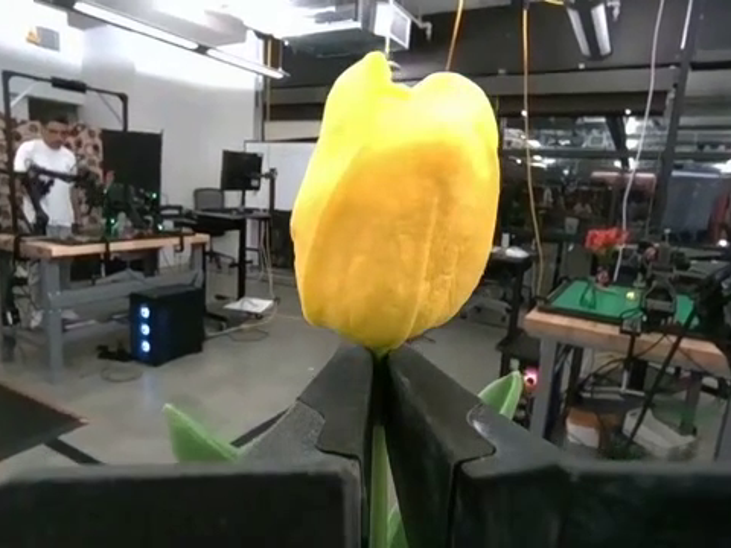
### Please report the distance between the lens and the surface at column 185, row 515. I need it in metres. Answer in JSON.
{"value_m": 0.035}

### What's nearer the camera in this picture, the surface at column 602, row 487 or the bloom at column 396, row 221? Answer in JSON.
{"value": "surface at column 602, row 487"}

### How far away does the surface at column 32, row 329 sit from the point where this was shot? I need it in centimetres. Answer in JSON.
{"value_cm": 313.7}

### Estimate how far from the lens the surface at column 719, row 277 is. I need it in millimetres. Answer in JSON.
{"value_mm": 617}

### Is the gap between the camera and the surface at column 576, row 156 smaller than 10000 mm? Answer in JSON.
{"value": true}

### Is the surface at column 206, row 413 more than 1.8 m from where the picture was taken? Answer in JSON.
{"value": true}

